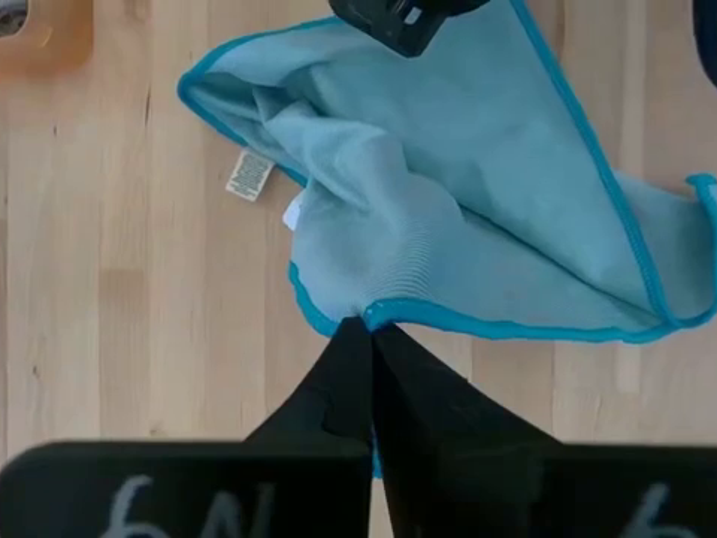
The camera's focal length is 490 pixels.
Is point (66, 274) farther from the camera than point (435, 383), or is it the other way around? It's point (66, 274).
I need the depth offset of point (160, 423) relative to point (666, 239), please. 6.8 cm, approximately.
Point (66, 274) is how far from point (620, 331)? Looks like 39.7 cm.
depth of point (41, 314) I'd estimate 37.7 cm.
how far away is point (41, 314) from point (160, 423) They're about 14.0 cm apart.
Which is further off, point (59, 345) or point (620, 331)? Point (59, 345) lies farther out.
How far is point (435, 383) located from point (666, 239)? I'd say 26.5 cm.
